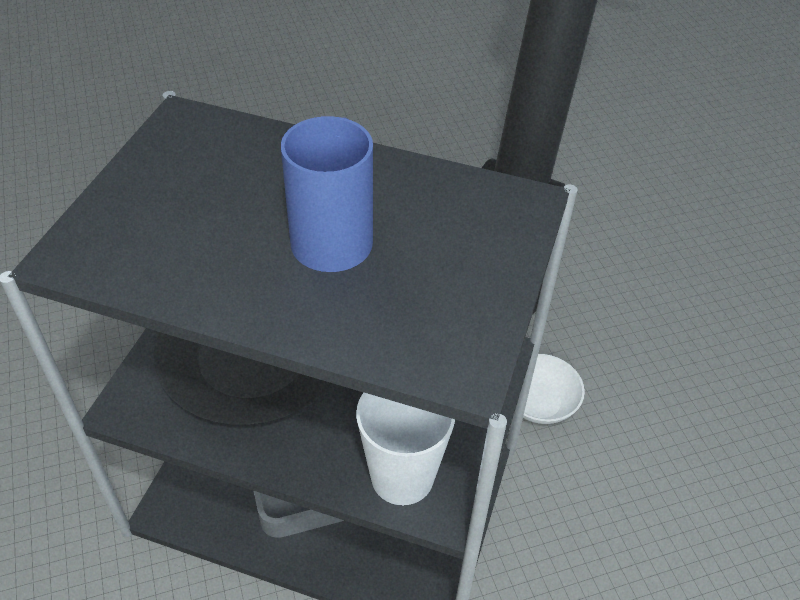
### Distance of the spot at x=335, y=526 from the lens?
about 41.5 inches

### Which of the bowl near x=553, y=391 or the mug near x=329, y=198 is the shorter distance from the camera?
the mug

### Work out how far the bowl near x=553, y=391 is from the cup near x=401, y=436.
about 16.6 inches

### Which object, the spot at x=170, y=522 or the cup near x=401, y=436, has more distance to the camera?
the spot at x=170, y=522

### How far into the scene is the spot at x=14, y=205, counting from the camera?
about 56.7 inches

